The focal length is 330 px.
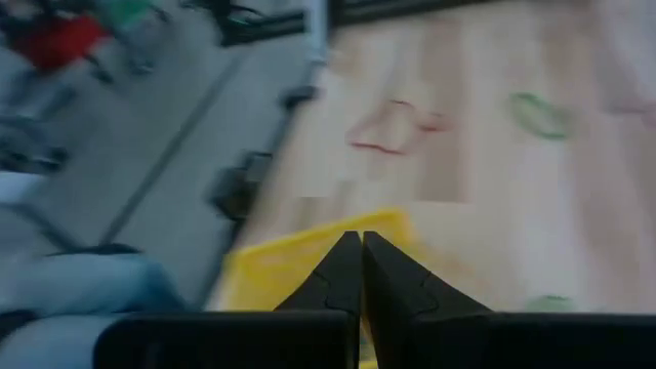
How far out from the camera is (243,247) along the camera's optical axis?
36.5cm

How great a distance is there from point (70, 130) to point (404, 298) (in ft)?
11.687

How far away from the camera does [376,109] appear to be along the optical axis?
44.6cm

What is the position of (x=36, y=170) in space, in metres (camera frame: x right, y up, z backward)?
(-2.141, 0.123, -2.404)

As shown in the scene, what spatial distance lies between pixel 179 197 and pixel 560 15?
69.78 inches

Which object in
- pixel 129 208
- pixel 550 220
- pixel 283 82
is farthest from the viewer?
pixel 283 82

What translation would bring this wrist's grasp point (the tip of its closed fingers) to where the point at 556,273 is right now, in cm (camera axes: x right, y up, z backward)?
(16.6, -4.8, -14.7)

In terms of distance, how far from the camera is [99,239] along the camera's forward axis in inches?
69.79

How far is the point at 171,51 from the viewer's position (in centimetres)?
325.3

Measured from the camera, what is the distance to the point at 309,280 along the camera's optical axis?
0.071 meters

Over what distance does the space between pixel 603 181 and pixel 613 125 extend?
0.243 ft

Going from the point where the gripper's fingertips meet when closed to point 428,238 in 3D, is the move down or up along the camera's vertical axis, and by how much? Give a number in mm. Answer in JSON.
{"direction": "down", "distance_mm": 28}

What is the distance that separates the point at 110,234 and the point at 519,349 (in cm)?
212.4

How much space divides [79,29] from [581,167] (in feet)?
11.971

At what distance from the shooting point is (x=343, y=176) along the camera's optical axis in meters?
0.386

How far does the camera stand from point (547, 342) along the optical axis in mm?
36

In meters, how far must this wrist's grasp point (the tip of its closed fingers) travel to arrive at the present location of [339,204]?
0.254

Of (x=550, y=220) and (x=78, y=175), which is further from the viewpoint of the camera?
(x=78, y=175)

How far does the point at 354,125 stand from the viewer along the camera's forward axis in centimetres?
43.9

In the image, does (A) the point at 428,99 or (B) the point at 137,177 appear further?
(B) the point at 137,177

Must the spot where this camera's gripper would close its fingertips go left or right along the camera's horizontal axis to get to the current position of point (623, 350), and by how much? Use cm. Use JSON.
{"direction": "right", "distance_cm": 2.2}

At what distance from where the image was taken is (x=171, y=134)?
87.98 inches

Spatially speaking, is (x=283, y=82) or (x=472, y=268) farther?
(x=283, y=82)

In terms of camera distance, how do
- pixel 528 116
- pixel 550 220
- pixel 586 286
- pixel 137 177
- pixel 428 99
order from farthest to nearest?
1. pixel 137 177
2. pixel 428 99
3. pixel 528 116
4. pixel 550 220
5. pixel 586 286

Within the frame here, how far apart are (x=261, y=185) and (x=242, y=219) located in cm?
6.1

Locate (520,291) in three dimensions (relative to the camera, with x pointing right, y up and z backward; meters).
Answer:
(0.148, -0.081, -0.256)

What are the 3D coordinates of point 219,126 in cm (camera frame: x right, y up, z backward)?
(-69.9, 38.9, -212.1)
